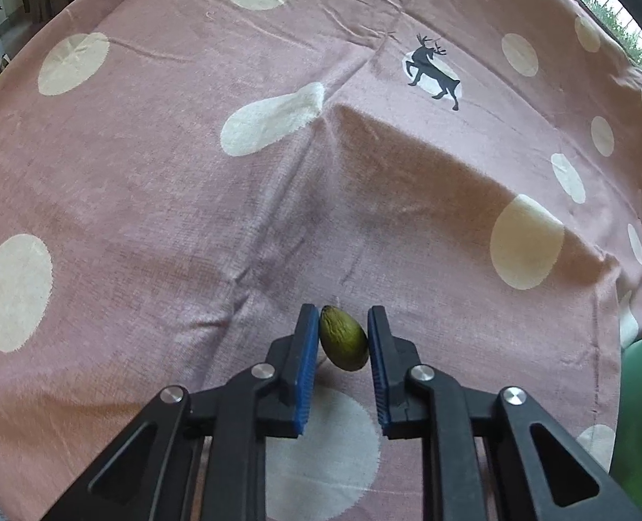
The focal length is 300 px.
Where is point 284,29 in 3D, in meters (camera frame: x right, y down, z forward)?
(-0.037, -0.197, 0.204)

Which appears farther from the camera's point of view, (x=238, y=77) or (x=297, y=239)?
(x=238, y=77)

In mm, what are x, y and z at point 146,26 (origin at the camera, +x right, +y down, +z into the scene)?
(-149, -183, 159)

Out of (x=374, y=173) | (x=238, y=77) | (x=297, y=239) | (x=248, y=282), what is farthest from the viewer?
(x=238, y=77)

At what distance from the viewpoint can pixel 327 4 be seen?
0.715 feet

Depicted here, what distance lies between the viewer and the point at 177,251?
114mm

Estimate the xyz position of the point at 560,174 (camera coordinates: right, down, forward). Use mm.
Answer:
(258, -89, 241)

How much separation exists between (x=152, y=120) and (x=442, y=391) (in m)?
0.200

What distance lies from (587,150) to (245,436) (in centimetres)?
48.9

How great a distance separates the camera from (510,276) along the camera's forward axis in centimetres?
17.1

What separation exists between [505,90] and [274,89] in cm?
26.5

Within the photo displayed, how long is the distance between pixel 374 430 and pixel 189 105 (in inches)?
8.30

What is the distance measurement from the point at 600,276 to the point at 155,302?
11.79 inches

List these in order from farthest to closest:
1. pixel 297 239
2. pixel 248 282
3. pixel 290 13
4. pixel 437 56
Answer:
1. pixel 437 56
2. pixel 290 13
3. pixel 297 239
4. pixel 248 282

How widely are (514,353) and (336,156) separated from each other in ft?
0.519

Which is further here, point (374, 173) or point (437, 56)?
point (437, 56)

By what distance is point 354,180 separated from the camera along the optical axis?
0.511 feet

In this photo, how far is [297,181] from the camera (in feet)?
0.437

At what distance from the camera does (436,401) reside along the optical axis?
0.067m

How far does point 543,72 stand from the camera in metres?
0.266

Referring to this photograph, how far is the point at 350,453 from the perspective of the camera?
0.117 metres

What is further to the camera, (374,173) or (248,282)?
(374,173)

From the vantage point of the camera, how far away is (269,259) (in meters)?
0.123
